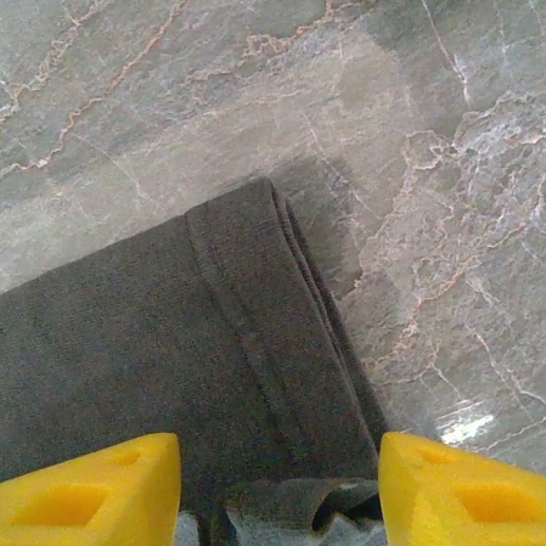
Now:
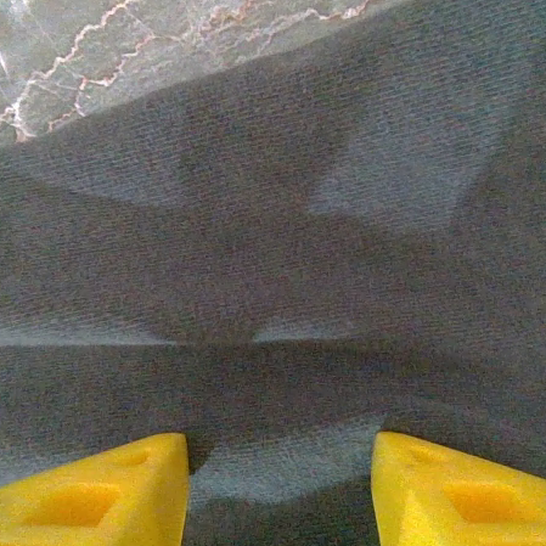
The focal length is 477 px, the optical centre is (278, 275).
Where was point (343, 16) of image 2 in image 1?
[37, 165]
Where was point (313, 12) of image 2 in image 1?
[16, 165]
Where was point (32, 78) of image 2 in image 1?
out of view
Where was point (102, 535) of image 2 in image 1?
on the gripper
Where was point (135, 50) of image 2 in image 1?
out of view
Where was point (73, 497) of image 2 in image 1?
on the gripper
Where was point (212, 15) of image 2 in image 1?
out of view
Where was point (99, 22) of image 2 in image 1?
out of view
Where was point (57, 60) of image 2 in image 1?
out of view
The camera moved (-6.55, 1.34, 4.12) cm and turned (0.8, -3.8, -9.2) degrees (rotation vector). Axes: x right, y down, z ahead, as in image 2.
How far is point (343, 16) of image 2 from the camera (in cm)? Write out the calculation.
In image 1: (37, 165)
Lens distortion: small
With the camera's turn undone = (37, 165) rotated by (-0.8, 3.8, 9.2) degrees = (95, 142)
Shift in x = 95 - 343 = -248 px
Pixels from centre = 95 - 278 = -183 px
Depth = (focal length × move right - pixels from centre × move ahead) / shift = (477 × (-6.55) - (-183) × 4.12) / (-248) = (-3124.35 - (-753.96)) / (-248) = -2370.39 / (-248) = 9.6 cm
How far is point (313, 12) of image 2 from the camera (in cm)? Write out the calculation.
In image 1: (16, 165)
Lens distortion: small
With the camera's turn undone = (16, 165) rotated by (-0.8, 3.8, 9.2) degrees = (76, 139)
Shift in x = 76 - 313 = -237 px
Pixels from centre = 76 - 278 = -202 px
Depth = (focal length × move right - pixels from centre × move ahead) / shift = (477 × (-6.55) - (-202) × 4.12) / (-237) = (-3124.35 - (-832.24)) / (-237) = -2292.11 / (-237) = 9.7 cm
